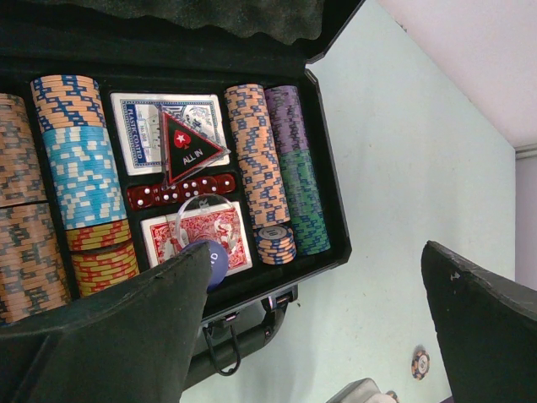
Q1. Is 10 cm more than the distance from the fingertips to the black case @ 25,41? Return a boolean.
A1. false

